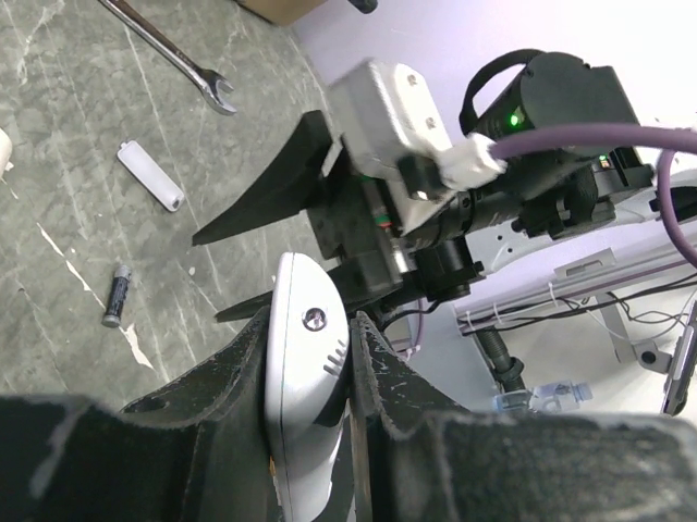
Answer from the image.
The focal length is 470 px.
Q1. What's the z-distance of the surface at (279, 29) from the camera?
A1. 702 millimeters

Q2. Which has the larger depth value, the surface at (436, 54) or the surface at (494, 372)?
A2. the surface at (494, 372)

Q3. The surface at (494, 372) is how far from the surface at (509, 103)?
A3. 880 millimeters

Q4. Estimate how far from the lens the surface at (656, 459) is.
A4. 33 millimeters

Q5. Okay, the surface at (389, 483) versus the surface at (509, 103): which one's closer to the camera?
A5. the surface at (389, 483)

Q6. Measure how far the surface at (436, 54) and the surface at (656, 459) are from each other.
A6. 798 millimeters

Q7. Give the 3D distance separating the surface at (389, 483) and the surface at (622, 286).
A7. 904 millimeters

